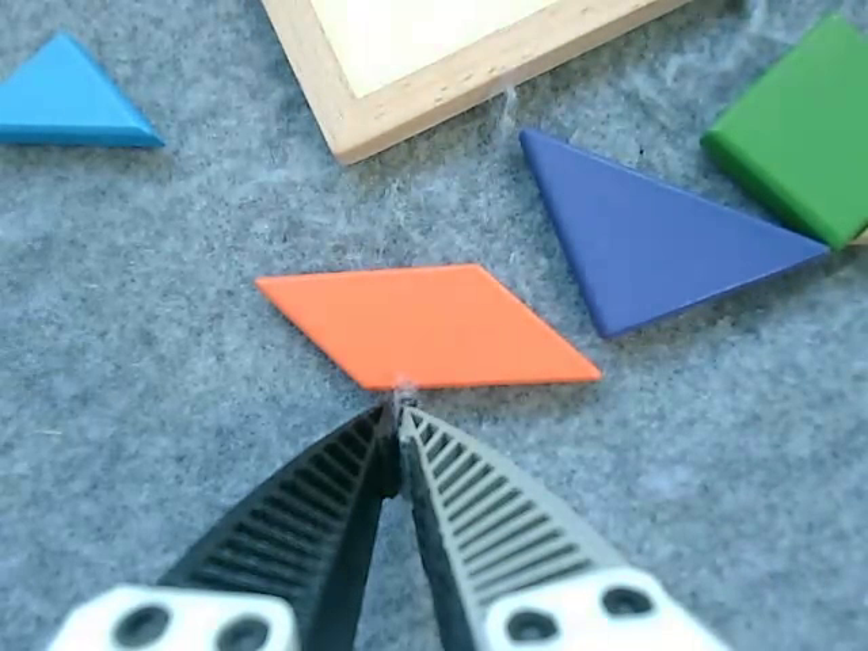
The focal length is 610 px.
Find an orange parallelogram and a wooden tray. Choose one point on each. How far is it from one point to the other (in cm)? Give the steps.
Orange parallelogram: pixel (427, 326), depth ≈ 12.6 cm
Wooden tray: pixel (448, 84), depth ≈ 12.8 cm
Difference in the image plane ≈ 5.1 cm
Depth difference = 12.8 - 12.6 = 0.2 cm
Straight-line distance = √(difference in the image plane² + depth difference²) = √(5.1² + 0.2²) = 5.1 cm
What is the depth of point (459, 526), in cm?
8.6
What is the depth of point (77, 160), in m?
0.146
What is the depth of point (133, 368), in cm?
14.1
